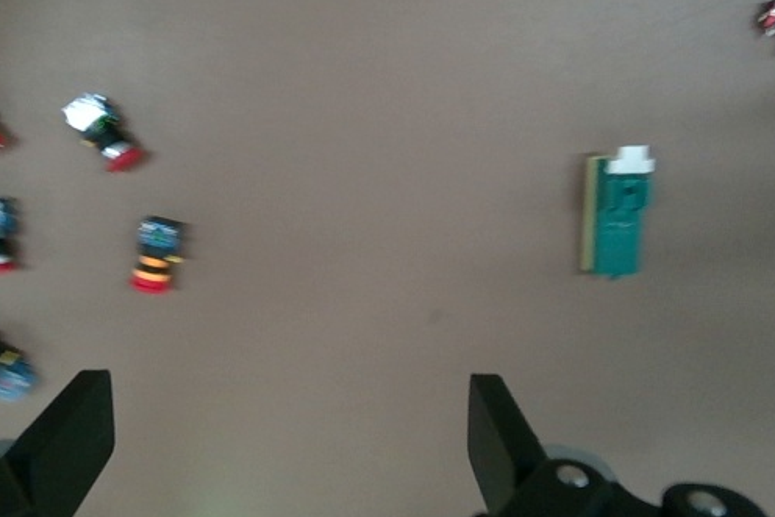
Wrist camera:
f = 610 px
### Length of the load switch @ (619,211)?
About 135 mm

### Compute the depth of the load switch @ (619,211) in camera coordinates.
About 602 mm

